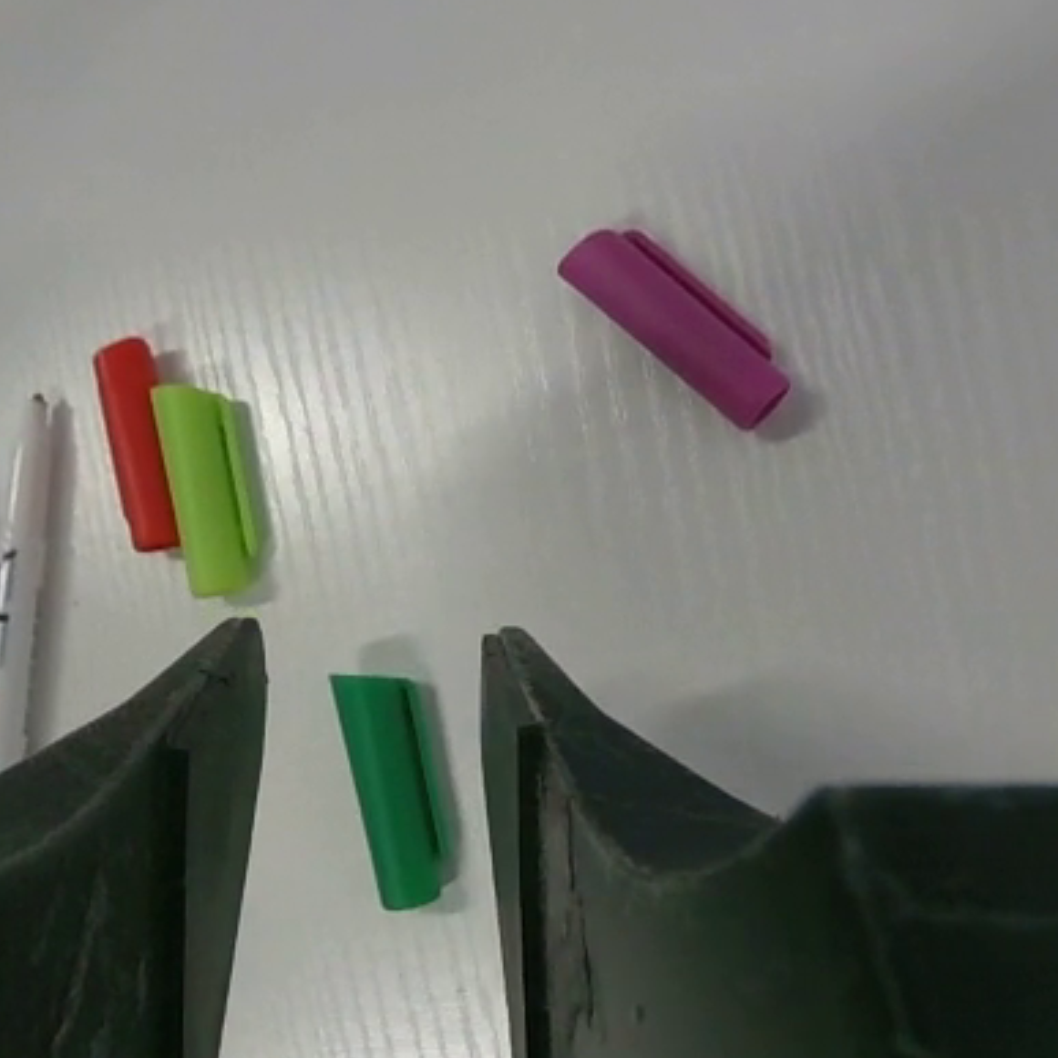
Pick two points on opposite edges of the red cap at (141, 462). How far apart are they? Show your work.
Physical size ≈ 4.3 cm
Edge pixels: (119, 339), (158, 549)
Size in the image = √((158 − 119)² + (549 − 339)²) = 214 px
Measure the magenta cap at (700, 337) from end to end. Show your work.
Physical size ≈ 4.1 cm
Edge pixels: (584, 238), (778, 403)
Size in the image = √((778 − 584)² + (403 − 238)²) = 255 px
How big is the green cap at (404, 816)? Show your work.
Physical size ≈ 4.0 cm
Edge pixels: (372, 675), (425, 904)
Size in the image = √((425 − 372)² + (904 − 675)²) = 235 px
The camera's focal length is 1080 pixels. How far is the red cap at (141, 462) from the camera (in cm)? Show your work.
Depth = focal length × physical size / size in the image = 1080 × 4.3 / 214 = 21.7 cm
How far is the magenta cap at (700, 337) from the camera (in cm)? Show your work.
Depth = focal length × physical size / size in the image = 1080 × 4.1 / 255 = 17.4 cm
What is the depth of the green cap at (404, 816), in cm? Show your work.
Depth = focal length × physical size / size in the image = 1080 × 4.0 / 235 = 18.4 cm
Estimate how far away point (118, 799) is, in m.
0.087
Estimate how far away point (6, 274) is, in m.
0.236
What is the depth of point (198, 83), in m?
0.221
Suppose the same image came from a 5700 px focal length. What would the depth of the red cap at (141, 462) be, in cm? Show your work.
Depth = focal length × physical size / size in the image = 5700 × 4.3 / 214 = 114.5 cm
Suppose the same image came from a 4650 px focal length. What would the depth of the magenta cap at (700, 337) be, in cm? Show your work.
Depth = focal length × physical size / size in the image = 4650 × 4.1 / 255 = 74.8 cm
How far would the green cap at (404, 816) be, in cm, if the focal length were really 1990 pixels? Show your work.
Depth = focal length × physical size / size in the image = 1990 × 4.0 / 235 = 33.9 cm
